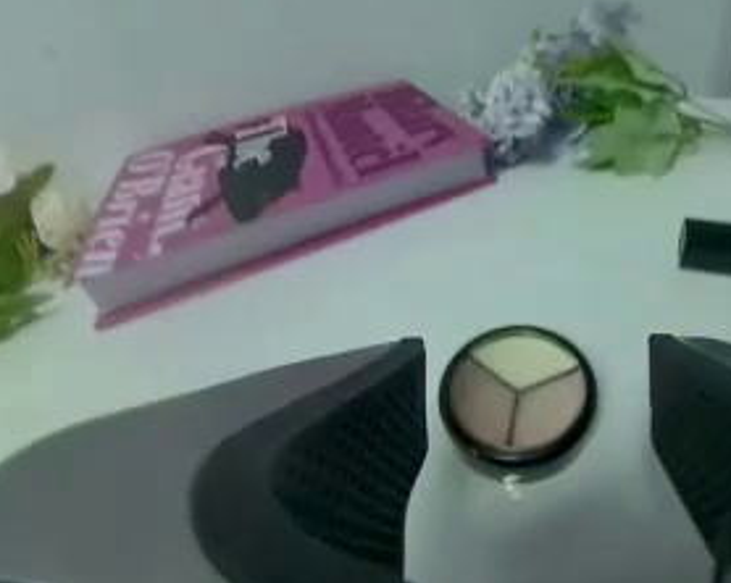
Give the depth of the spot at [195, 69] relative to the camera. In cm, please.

Around 29.3 centimetres.

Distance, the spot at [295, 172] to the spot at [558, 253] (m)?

Around 0.151 metres.

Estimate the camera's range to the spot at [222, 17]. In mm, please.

Around 272 millimetres.

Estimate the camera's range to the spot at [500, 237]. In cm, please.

I'd estimate 19.1 centimetres.

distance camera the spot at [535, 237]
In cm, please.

Its depth is about 18.4 centimetres.

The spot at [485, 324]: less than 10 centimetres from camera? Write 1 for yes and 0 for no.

0

